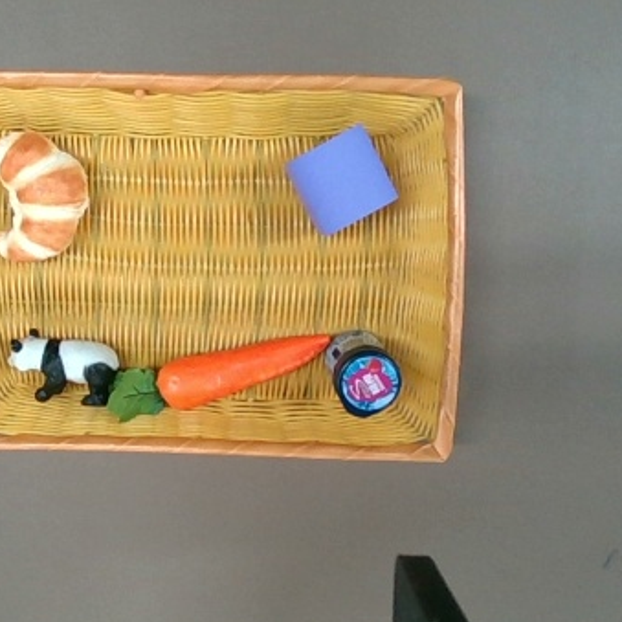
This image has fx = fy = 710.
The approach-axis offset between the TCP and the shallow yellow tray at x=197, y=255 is 430 mm.
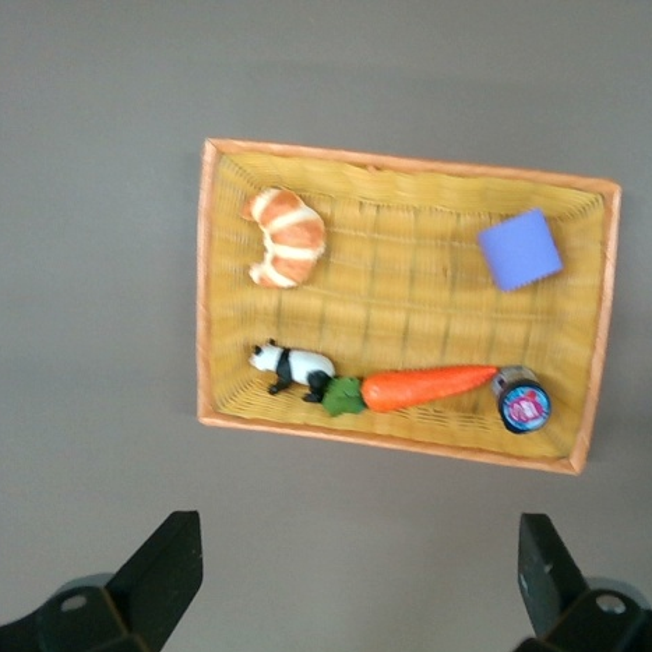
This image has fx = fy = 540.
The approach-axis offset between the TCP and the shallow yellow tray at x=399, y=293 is 424 mm.
